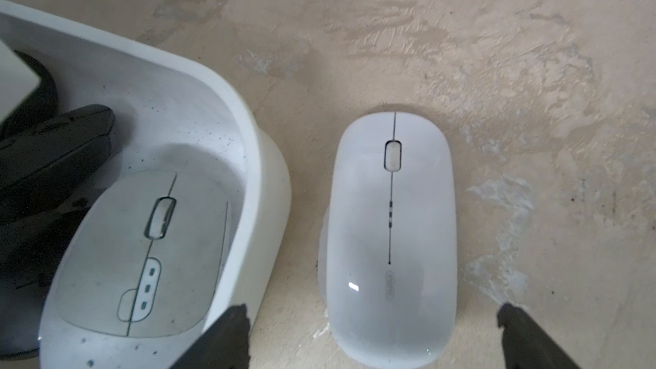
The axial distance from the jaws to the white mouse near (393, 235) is 5 cm.
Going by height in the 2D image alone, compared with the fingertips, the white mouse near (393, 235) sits higher.
